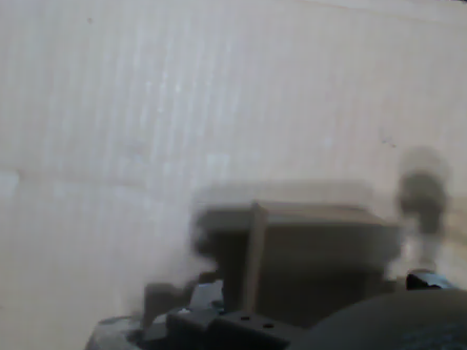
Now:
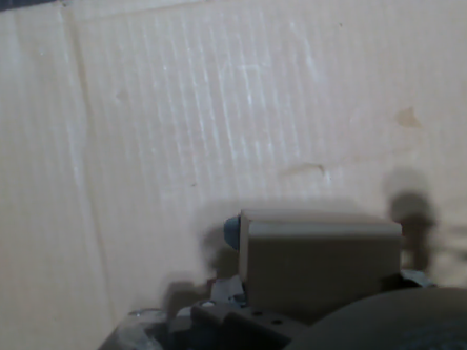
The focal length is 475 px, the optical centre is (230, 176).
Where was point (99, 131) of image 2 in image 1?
out of view
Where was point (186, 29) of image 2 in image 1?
out of view
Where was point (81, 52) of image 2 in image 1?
out of view
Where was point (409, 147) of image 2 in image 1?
[123, 185]
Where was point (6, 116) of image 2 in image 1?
out of view
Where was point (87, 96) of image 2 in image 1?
out of view
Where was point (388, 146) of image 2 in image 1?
[99, 176]
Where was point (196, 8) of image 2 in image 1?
out of view
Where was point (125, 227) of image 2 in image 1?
out of view
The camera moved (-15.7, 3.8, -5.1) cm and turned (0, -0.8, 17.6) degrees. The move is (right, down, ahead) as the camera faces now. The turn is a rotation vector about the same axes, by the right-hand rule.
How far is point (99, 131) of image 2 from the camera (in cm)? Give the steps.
In image 1: out of view, so can't triangulate
Depth ~ 28.8 cm
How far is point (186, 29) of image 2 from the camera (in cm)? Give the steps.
In image 1: out of view, so can't triangulate
Depth ~ 28.8 cm
